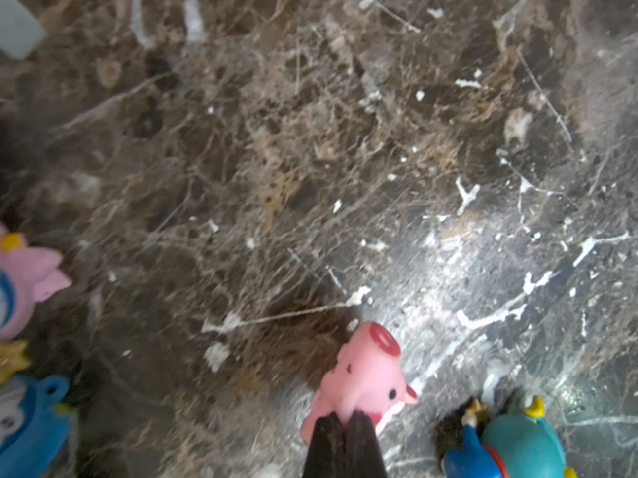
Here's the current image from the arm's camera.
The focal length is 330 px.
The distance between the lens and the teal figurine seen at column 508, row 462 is 12.4 cm.
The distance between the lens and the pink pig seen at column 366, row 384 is 9.6 cm.
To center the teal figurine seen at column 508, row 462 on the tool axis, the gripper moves 6.2 cm to the right and 3.7 cm down.
